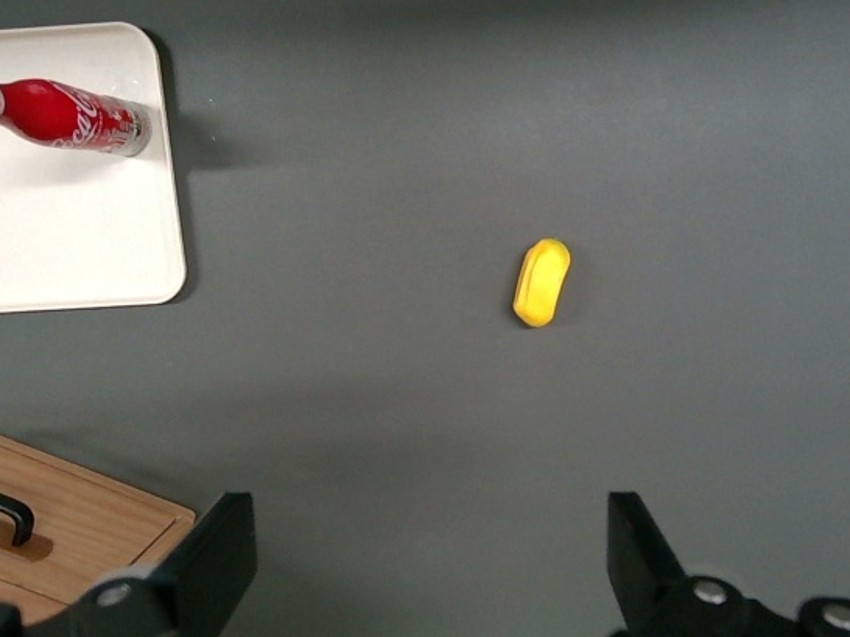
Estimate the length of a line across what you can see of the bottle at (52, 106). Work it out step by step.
Actual size ~ 5.1 cm
Opposite edges: (42, 145), (60, 82)
Size in pixels = sqrt((60 - 42)**2 + (145 - 82)**2) = 66 px
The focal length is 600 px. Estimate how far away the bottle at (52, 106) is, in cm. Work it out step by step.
Depth = focal length * actual size / size in pixels = 600 * 5.1 / 66 = 46.4 cm
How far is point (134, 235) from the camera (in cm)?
59.4
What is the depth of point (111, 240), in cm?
59.5
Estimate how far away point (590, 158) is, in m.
0.58
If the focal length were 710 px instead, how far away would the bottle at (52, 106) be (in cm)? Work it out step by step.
Depth = focal length * actual size / size in pixels = 710 * 5.1 / 66 = 54.9 cm
